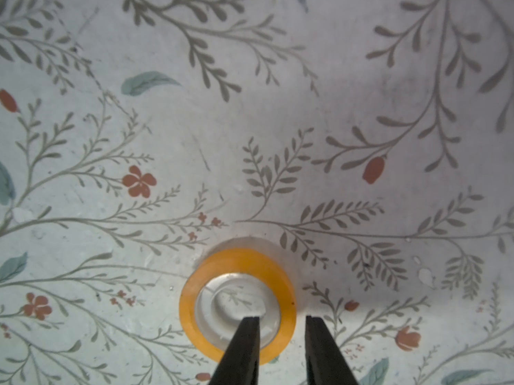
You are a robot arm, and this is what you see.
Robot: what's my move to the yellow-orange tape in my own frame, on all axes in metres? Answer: 0.022 meters to the left; 0.018 meters up; 0.019 meters forward
